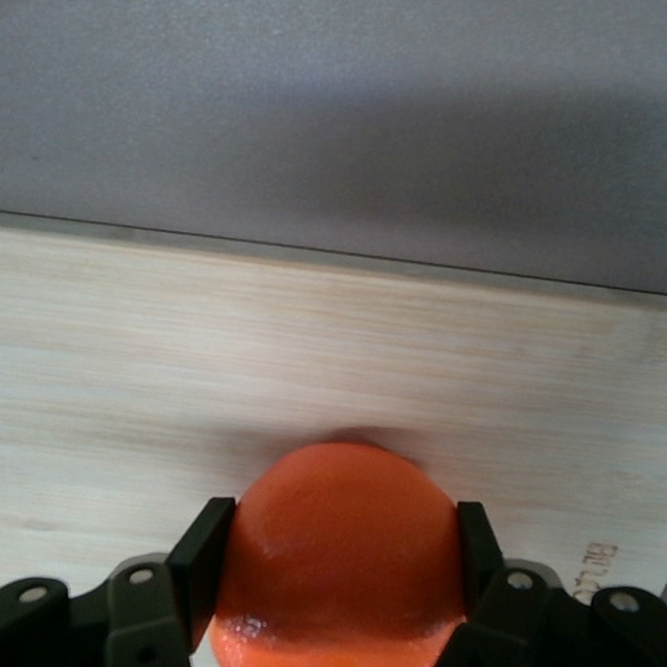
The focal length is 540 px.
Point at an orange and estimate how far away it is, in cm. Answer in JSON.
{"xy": [342, 577], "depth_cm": 12.5}
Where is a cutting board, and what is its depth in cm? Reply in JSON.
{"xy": [122, 374], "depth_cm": 16.1}
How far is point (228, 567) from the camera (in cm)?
13.5
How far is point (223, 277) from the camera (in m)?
0.147
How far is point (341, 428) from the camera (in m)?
0.166
